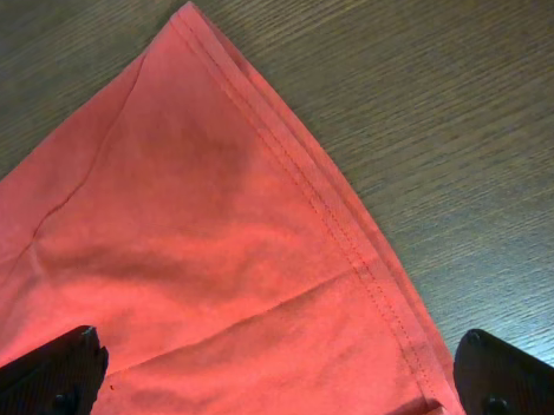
In terms of distance from the camera, does the spot at 474,358 exceed the spot at 319,229?
Options: No | Yes
No
how far apart the spot at 493,59 and the spot at 266,64
Options: 0.068 m | 0.114 m
0.114 m
Tell me the distance from the viewpoint to the spot at 111,116.
Options: 0.961 m | 0.212 m | 0.451 m
0.212 m
So how far away from us is the spot at 213,362 in this picture?
Options: 0.123 m | 0.211 m
0.211 m
